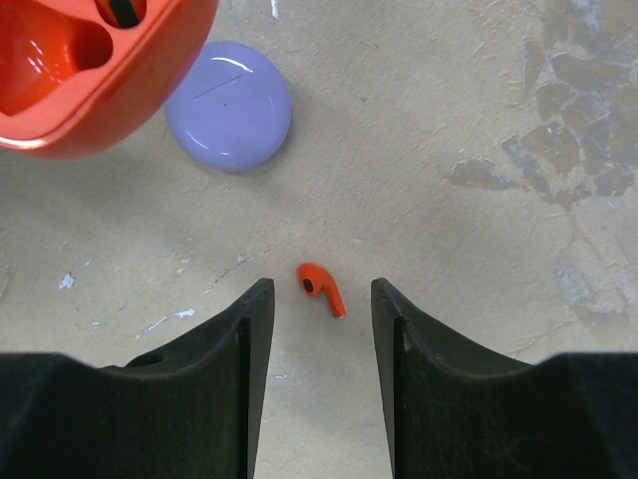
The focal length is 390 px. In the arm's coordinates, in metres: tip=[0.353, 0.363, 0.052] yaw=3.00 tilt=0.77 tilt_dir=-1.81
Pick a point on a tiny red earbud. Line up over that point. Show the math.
Tiny red earbud: at (315, 279)
Where the gripper would land: (317, 269)
Offset right in the picture: about 0.000 m
Offset up in the picture: about -0.004 m
Picture right, in the arm's axes = (cos(yaw), sin(yaw)) = (cos(3.00), sin(3.00)) = (-0.990, 0.141)
Picture up, in the arm's axes = (-sin(yaw), cos(yaw)) = (-0.141, -0.990)
Move = offset right * picture right + offset up * picture up = 0.000 * (-0.990, 0.141) + (-0.004) * (-0.141, -0.990) = (0.001, 0.004) m
Target = tip + move = (0.353, 0.363) + (0.001, 0.004) = (0.354, 0.367) m
Distance to move = sqrt(0.001^2 + 0.004^2) = 0.004 m
Lined up to begin with (within 0.02 m)? 0.004 < 0.02, so yes
